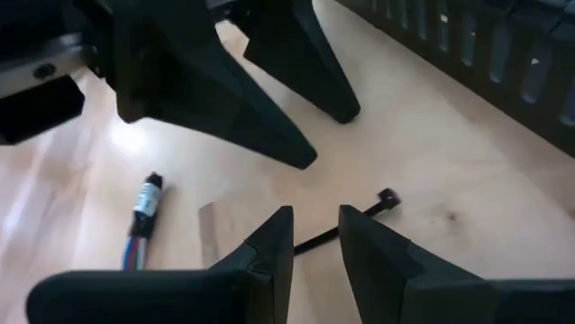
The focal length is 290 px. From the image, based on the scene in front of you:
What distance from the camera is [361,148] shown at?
5.26 inches

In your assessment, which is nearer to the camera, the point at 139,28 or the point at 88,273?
the point at 88,273

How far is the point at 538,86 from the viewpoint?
0.10 metres

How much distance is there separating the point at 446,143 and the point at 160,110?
0.12 meters

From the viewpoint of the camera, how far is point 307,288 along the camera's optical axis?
10.9 cm

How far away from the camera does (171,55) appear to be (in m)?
0.10

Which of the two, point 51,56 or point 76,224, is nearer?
point 51,56

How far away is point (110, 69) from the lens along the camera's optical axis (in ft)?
0.34

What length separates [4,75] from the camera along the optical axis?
8.4 cm

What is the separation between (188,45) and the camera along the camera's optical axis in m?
0.10

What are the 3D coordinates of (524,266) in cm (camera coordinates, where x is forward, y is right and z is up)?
(8.6, 7.1, -3.1)

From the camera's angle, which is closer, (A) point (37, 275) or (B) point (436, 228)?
(B) point (436, 228)

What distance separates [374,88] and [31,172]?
0.31 metres

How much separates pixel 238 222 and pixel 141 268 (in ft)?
0.19

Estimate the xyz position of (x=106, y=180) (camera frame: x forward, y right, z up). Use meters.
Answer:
(0.209, -0.130, -0.014)

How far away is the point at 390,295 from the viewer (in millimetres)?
65

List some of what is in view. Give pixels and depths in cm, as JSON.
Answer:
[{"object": "ziptie", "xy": [318, 241], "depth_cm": 11.8}]

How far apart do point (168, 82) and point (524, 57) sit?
127 mm
